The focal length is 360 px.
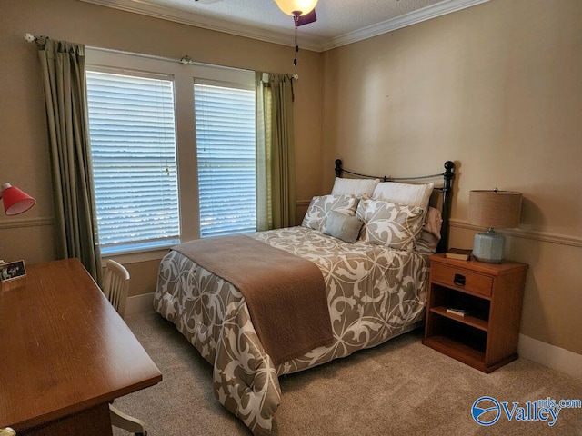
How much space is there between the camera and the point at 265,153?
3.73m

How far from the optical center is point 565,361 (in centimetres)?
238

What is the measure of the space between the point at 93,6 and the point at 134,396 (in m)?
2.83

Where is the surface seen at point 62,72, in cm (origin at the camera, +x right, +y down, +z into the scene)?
(-168, -107, 263)

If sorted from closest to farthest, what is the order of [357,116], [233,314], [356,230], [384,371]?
1. [233,314]
2. [384,371]
3. [356,230]
4. [357,116]

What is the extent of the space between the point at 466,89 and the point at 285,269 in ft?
6.57

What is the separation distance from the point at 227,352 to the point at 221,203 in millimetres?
1897

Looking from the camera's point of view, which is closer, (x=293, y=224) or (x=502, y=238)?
(x=502, y=238)

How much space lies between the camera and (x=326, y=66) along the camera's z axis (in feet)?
13.3

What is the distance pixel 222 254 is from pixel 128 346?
1.37 metres

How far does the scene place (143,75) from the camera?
3.07 meters

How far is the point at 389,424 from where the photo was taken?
1.89 meters

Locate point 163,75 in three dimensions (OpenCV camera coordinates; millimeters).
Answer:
(-1122, -1249, 3156)

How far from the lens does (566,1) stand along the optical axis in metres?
2.24

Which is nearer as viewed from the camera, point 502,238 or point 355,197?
point 502,238

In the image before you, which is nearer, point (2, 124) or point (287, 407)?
point (287, 407)

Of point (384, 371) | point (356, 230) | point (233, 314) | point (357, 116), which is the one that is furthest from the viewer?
point (357, 116)

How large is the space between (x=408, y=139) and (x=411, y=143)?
5 centimetres

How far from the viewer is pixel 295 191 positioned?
3.98m

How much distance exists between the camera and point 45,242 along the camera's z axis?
9.07 ft

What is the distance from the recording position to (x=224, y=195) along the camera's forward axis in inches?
143

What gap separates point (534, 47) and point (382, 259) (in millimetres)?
1749

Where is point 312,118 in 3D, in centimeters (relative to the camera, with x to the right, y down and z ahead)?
(24, -114, 411)
